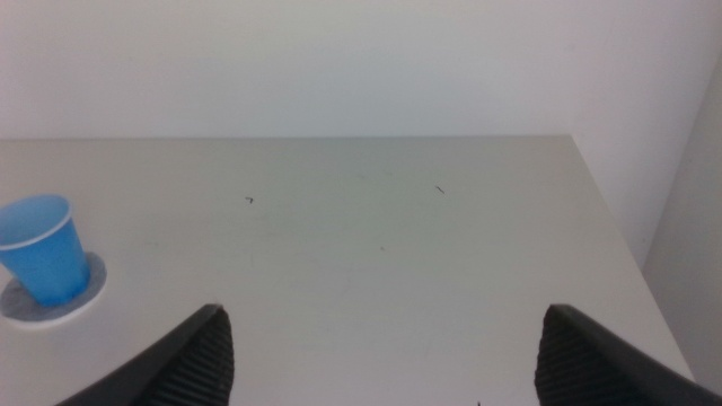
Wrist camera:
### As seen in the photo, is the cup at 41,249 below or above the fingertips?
above

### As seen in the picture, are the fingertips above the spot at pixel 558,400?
yes

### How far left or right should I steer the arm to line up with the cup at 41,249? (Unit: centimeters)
left: 25.3

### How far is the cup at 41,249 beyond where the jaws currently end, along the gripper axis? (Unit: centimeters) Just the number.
25.5

